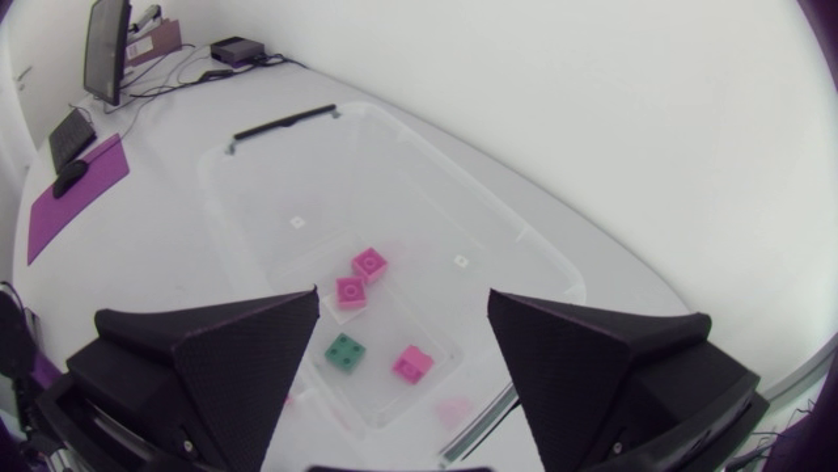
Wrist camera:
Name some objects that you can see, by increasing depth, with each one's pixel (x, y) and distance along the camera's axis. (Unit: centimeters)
- green toy block: [345, 353]; 27.3 cm
- pink toy block: [411, 365]; 27.7 cm
- clear plastic container: [291, 210]; 31.6 cm
- pink toy block: [350, 290]; 32.5 cm
- pink toy block: [368, 265]; 35.0 cm
- small black box: [235, 51]; 70.6 cm

